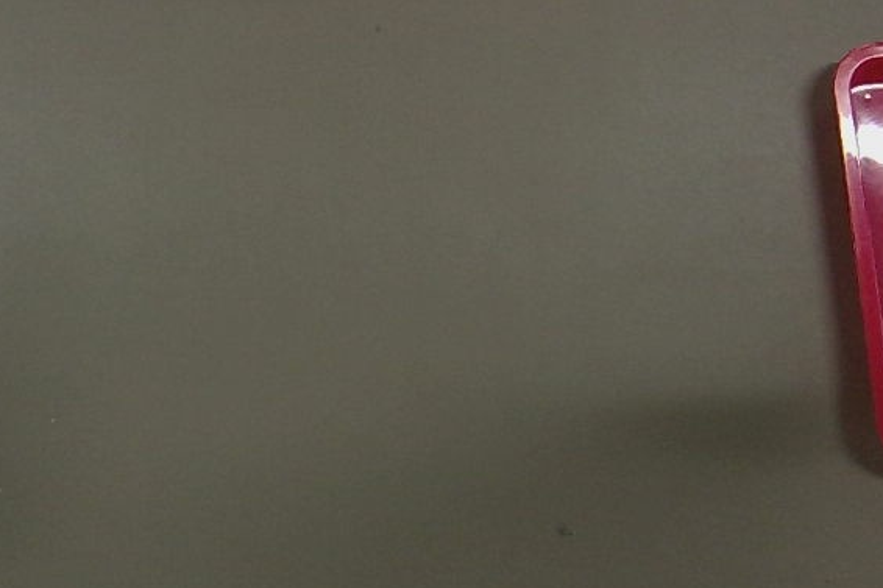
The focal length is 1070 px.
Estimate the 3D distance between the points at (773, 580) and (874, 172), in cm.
33.1
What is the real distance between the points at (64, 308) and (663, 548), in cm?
50.9
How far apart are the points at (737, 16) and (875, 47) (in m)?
0.11
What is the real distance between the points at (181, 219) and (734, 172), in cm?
44.8
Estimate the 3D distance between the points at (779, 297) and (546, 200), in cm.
19.9
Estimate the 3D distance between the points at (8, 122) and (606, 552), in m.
0.59
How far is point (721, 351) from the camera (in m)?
0.85
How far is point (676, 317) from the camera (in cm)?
84.9
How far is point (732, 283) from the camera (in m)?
0.85
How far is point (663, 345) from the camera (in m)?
0.85
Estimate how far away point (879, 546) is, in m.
0.83
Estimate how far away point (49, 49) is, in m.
0.88
